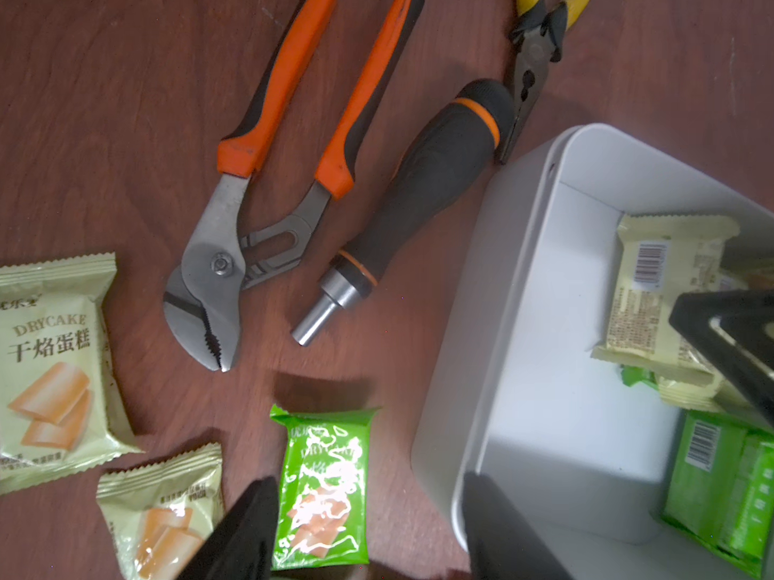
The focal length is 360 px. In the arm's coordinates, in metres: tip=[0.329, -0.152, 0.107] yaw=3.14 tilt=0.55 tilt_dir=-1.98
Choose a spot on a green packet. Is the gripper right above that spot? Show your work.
Green packet: pixel (322, 493)
Spot straight below the gripper: (332, 393)
Offset right in the picture: about -0.006 m
Offset up in the picture: about -0.040 m
Picture right, in the arm's axes = (cos(yaw), sin(yaw)) = (cos(3.14), sin(3.14)) = (-1.000, 0.002)
Picture up, in the arm's axes = (-sin(yaw), cos(yaw)) = (-0.002, -1.000)
Move = offset right * picture right + offset up * picture up = -0.006 * (-1.000, 0.002) + (-0.040) * (-0.002, -1.000) = (0.006, 0.040) m
Target = tip + move = (0.329, -0.152) + (0.006, 0.040) = (0.335, -0.112) m
Distance to move = sqrt(0.006^2 + 0.040^2) = 0.040 m
Lined up (within 0.02 m)? 0.040 >= 0.02, so no
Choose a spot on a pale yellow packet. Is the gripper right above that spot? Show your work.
Pale yellow packet: pixel (63, 429)
Spot straight below the gripper: (332, 393)
Offset right in the picture: about -0.112 m
Offset up in the picture: about -0.003 m
Picture right, in the arm's axes = (cos(yaw), sin(yaw)) = (cos(3.14), sin(3.14)) = (-1.000, 0.002)
Picture up, in the arm's axes = (-sin(yaw), cos(yaw)) = (-0.002, -1.000)
Move = offset right * picture right + offset up * picture up = -0.112 * (-1.000, 0.002) + (-0.003) * (-0.002, -1.000) = (0.112, 0.003) m
Target = tip + move = (0.329, -0.152) + (0.112, 0.003) = (0.441, -0.149) m
Distance to move = sqrt(0.112^2 + 0.003^2) = 0.112 m
Lined up (within 0.02 m)? 0.112 >= 0.02, so no
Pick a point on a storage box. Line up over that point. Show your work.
Storage box: pixel (535, 417)
Spot straight below the gripper: (332, 393)
Offset right in the picture: about 0.121 m
Offset up in the picture: about -0.021 m
Picture right, in the arm's axes = (cos(yaw), sin(yaw)) = (cos(3.14), sin(3.14)) = (-1.000, 0.002)
Picture up, in the arm's axes = (-sin(yaw), cos(yaw)) = (-0.002, -1.000)
Move = offset right * picture right + offset up * picture up = 0.121 * (-1.000, 0.002) + (-0.021) * (-0.002, -1.000) = (-0.121, 0.021) m
Target = tip + move = (0.329, -0.152) + (-0.121, 0.021) = (0.208, -0.131) m
Distance to move = sqrt((-0.121)^2 + 0.021^2) = 0.123 m
Lined up before moving (within 0.02 m)? 0.123 >= 0.02, so no
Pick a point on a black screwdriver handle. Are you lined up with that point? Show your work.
Black screwdriver handle: pixel (450, 151)
Spot straight below the gripper: (332, 393)
Offset right in the picture: about 0.052 m
Offset up in the picture: about 0.111 m
Picture right, in the arm's axes = (cos(yaw), sin(yaw)) = (cos(3.14), sin(3.14)) = (-1.000, 0.002)
Picture up, in the arm's axes = (-sin(yaw), cos(yaw)) = (-0.002, -1.000)
Move = offset right * picture right + offset up * picture up = 0.052 * (-1.000, 0.002) + 0.111 * (-0.002, -1.000) = (-0.052, -0.111) m
Target = tip + move = (0.329, -0.152) + (-0.052, -0.111) = (0.277, -0.263) m
Distance to move = sqrt((-0.052)^2 + (-0.111)^2) = 0.123 m
Lined up (within 0.02 m)? 0.123 >= 0.02, so no
